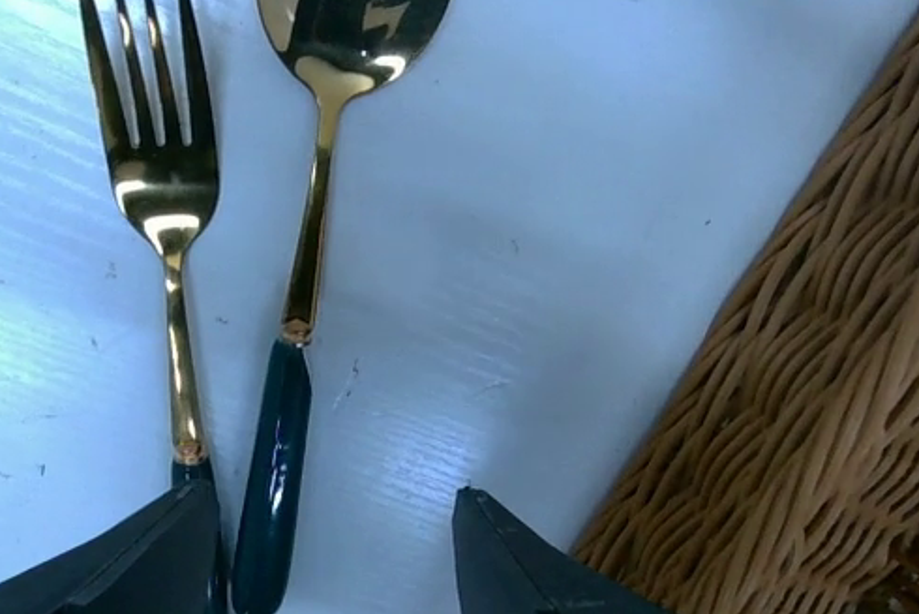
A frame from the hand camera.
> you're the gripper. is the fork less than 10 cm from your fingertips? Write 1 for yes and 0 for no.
1
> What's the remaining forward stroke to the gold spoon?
7.5 cm
